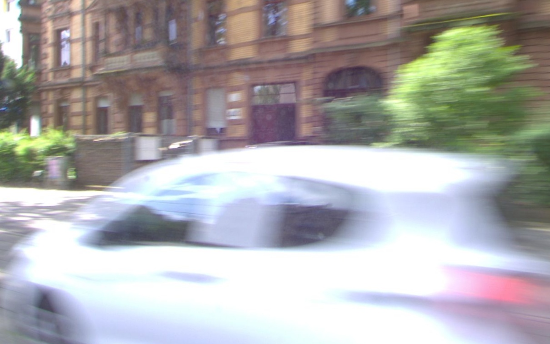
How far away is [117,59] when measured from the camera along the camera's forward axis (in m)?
20.2

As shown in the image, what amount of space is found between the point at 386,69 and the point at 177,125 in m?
9.47

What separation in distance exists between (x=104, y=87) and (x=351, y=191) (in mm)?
20706

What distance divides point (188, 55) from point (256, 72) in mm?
3577

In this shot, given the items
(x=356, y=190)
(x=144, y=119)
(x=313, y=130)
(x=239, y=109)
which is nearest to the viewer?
(x=356, y=190)

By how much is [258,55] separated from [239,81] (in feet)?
4.40

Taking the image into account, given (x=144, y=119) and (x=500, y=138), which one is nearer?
(x=500, y=138)

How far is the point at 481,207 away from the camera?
2.35m

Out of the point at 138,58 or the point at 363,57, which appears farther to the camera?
the point at 138,58

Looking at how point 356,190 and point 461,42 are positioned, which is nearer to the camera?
point 356,190

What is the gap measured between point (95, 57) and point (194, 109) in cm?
720

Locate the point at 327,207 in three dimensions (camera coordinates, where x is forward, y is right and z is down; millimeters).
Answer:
(2966, 348, 222)

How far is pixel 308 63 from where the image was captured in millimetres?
16430

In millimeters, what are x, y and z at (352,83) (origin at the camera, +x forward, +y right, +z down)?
(19481, 3431, -3783)

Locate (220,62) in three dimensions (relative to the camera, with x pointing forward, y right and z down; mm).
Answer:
(18733, -2319, -4467)

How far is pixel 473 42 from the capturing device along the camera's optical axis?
9633 millimetres

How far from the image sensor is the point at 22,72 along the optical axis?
871 inches

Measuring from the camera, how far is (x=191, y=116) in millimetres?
19454

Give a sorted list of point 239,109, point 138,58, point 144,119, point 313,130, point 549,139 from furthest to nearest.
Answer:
point 144,119 → point 138,58 → point 239,109 → point 313,130 → point 549,139

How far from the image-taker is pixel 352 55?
15.6 meters

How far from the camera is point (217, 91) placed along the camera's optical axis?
62.8ft

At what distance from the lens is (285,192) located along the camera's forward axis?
2.47 meters

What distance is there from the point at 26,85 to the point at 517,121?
20862mm
